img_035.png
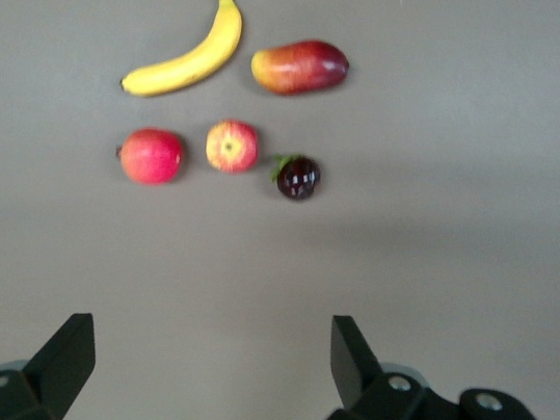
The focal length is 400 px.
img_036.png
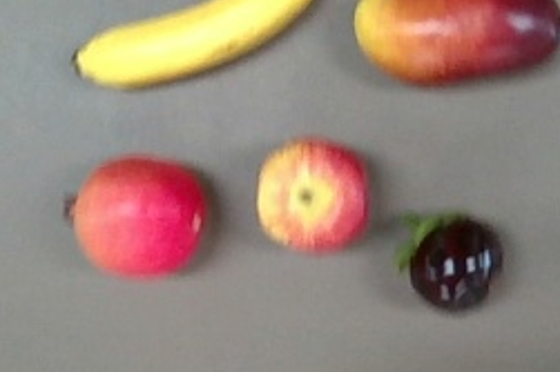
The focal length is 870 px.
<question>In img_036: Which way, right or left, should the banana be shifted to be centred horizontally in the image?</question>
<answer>right</answer>
